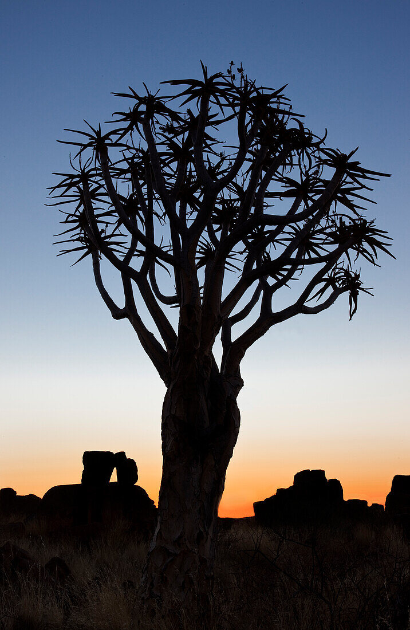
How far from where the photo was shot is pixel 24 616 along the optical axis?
616 cm

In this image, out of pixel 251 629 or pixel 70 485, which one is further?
pixel 70 485

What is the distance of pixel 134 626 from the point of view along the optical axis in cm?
555

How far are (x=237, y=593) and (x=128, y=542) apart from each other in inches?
193

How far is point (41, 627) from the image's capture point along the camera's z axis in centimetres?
600

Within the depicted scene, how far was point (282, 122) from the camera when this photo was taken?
7844 millimetres

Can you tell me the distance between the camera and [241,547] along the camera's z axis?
33.9 feet

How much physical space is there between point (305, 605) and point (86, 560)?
545 cm

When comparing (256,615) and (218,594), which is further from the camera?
(218,594)

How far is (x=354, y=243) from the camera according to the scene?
836cm

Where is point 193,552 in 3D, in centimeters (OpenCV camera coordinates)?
(-12, 255, 612)

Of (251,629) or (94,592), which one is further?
(94,592)

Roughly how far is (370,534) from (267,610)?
6920 millimetres

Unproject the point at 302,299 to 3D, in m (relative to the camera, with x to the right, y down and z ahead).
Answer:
(1.37, -0.22, 7.99)

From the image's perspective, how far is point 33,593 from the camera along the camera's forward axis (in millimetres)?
6645

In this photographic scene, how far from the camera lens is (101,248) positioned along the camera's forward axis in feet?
25.2

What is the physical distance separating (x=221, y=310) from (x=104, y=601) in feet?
11.9

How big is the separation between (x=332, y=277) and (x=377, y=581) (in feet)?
14.3

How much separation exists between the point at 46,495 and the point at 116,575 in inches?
255

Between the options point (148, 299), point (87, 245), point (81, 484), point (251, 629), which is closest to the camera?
point (251, 629)

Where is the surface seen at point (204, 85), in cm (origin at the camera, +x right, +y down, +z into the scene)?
(-1, -291, 722)

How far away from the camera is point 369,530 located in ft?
39.7

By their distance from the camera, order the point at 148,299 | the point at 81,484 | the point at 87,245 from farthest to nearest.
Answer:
1. the point at 81,484
2. the point at 87,245
3. the point at 148,299
